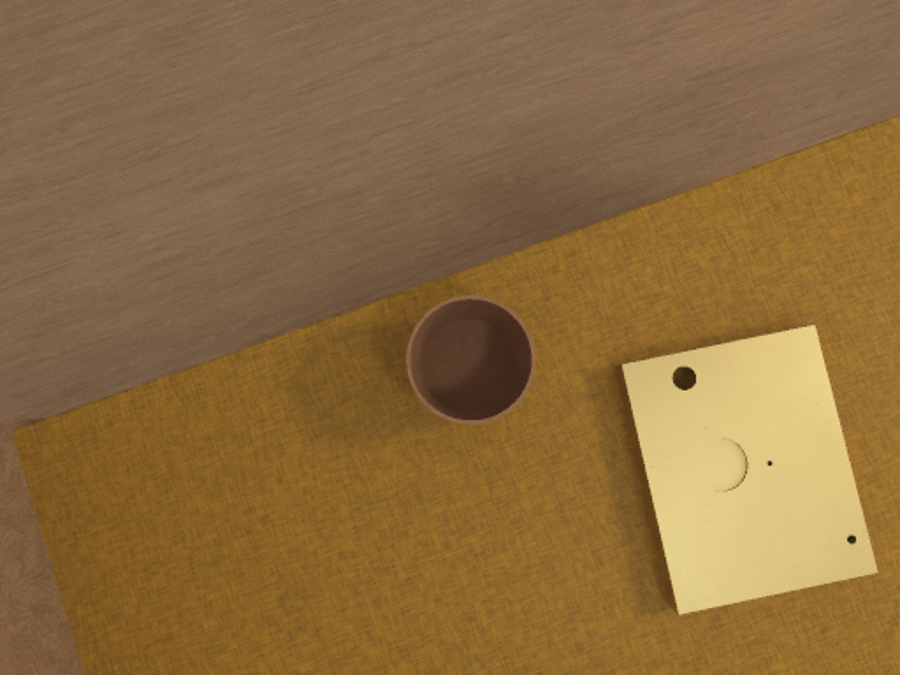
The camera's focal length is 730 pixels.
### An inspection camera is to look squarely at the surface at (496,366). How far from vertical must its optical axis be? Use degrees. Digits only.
0

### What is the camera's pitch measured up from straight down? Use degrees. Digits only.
5

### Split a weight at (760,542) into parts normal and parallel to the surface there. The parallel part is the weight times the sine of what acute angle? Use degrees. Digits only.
0

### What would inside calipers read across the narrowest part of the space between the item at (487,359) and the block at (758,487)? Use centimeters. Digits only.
8

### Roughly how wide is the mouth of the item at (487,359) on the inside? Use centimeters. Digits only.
9

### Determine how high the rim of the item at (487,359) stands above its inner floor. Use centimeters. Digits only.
9

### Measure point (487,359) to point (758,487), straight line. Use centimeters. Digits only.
25

